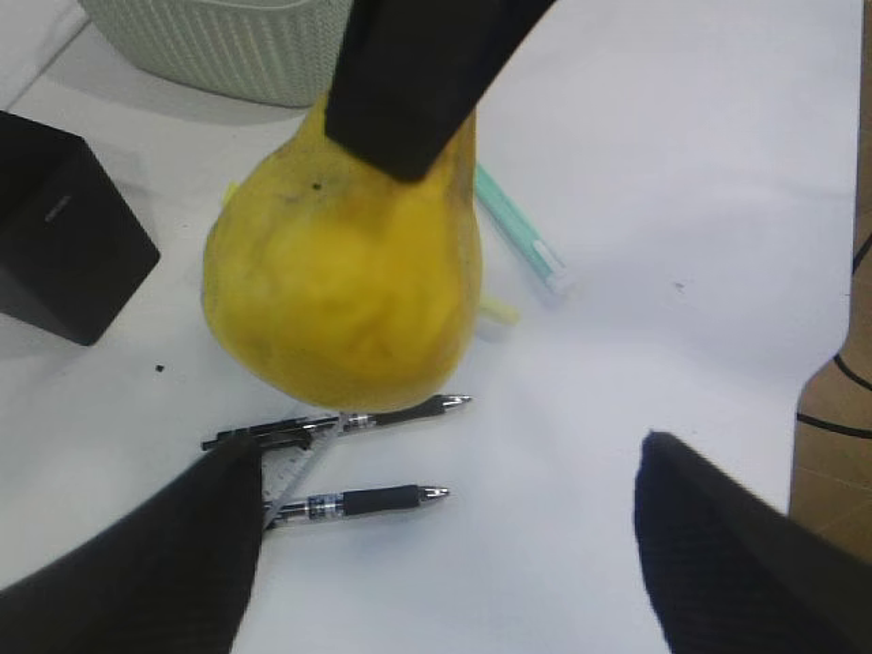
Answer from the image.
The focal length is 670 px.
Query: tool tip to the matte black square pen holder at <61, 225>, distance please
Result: approx. 304 mm
